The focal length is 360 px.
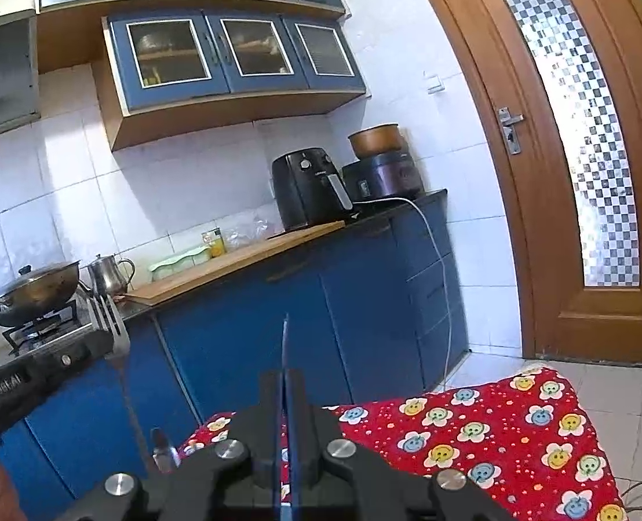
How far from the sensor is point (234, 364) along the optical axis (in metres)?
0.827

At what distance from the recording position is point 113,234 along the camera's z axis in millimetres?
1091

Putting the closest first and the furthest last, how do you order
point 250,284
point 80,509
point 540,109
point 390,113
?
1. point 80,509
2. point 250,284
3. point 540,109
4. point 390,113

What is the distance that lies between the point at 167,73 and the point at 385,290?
3.354ft

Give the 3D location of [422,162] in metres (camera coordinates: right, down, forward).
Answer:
(0.456, -0.434, 1.496)

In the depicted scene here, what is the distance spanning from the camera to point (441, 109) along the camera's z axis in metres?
1.332

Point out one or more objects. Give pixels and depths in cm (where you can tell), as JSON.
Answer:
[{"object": "wooden board", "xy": [233, 258]}, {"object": "red flower-print cloth", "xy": [511, 443], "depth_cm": 31.6}, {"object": "wooden door", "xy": [569, 119]}]

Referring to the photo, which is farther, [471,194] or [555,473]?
[471,194]

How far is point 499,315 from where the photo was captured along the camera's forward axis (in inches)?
56.63

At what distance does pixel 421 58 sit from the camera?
129.4 cm

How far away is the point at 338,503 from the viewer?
0.210 ft

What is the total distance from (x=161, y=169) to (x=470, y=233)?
127.6cm

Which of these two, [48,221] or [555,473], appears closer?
[555,473]

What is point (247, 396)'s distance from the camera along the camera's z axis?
0.843m

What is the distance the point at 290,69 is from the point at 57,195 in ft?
3.227

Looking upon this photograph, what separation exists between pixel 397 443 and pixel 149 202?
1161 millimetres

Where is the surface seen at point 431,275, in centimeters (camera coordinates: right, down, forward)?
(44.7, 5.4, 139.0)

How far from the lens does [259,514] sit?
62mm
